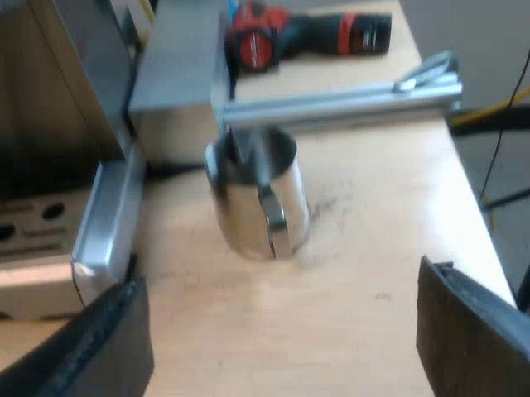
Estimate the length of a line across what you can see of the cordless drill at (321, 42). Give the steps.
True span: about 18.7 cm
Endpoints: (230, 34), (388, 49)
Apparent span = sqrt((388 - 230)^2 + (49 - 34)^2) = 159 px
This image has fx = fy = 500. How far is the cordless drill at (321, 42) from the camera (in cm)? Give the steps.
Depth = focal length * true span / apparent span = 500 * 18.7 / 159 = 58.8 cm
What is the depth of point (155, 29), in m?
0.576
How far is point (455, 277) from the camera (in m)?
0.099
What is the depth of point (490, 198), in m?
1.455
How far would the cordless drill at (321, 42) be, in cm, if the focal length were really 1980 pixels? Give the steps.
Depth = focal length * true span / apparent span = 1980 * 18.7 / 159 = 232.9 cm
